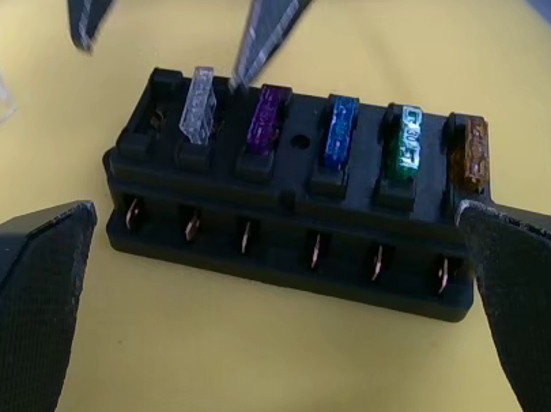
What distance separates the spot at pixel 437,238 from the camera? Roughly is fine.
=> 0.13 m
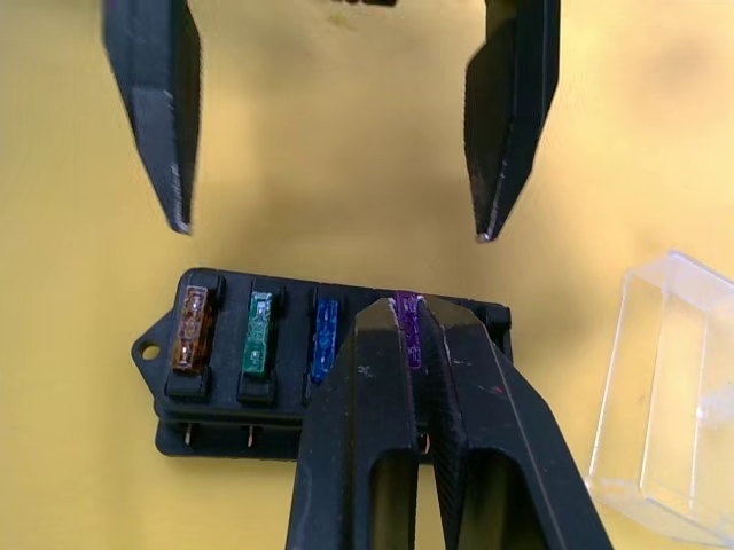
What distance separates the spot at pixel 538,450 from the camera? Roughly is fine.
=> 0.06 m
